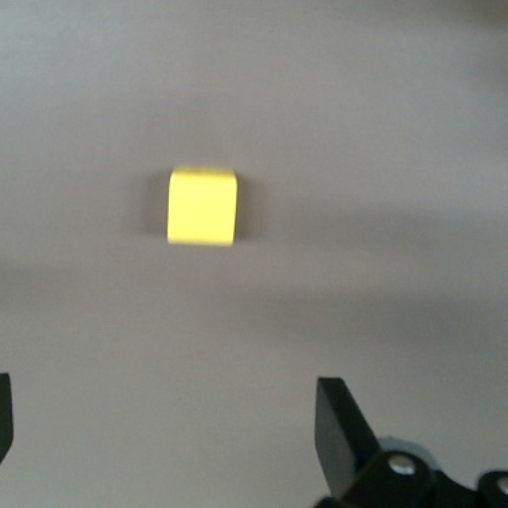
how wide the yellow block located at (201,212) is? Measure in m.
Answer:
0.05 metres
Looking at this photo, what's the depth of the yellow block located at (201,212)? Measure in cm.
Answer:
38 centimetres
